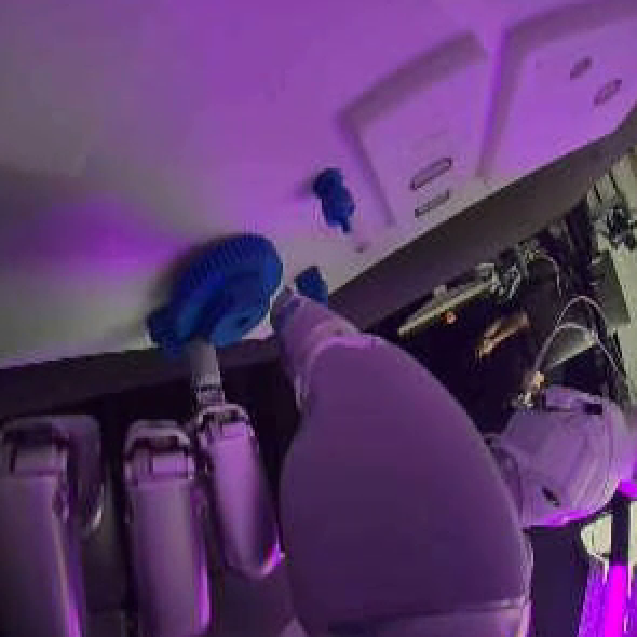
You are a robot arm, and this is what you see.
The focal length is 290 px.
Depth reading at pixel (x=212, y=229)?
A) 4.5 in
B) 1.9 in
C) 3.0 in
D) 6.9 in
A)
Give me the range from the camera to the gear at (x=219, y=288).
A) 14.3 in
B) 2.9 in
C) 8.4 in
D) 4.9 in
D)
Is pixel (x=245, y=264) nearer than 10 in to the camera or not?
A) No
B) Yes
B)
dist pixel (x=273, y=212) to the gear at (x=219, y=288)?
A) 1.0 in
B) 1.4 in
B)
When you look at this photo, can you tell me which of the two, pixel (x=212, y=193) or pixel (x=273, y=212), is positioned farther away from the camera that took it?
A) pixel (x=212, y=193)
B) pixel (x=273, y=212)
B)
Camera-to-pixel (x=139, y=208) range?
A) 1.7 in
B) 3.2 in
B)
What's the depth to pixel (x=448, y=221)?
A) 4.5 in
B) 2.1 in
C) 9.6 in
D) 20.4 in
C)
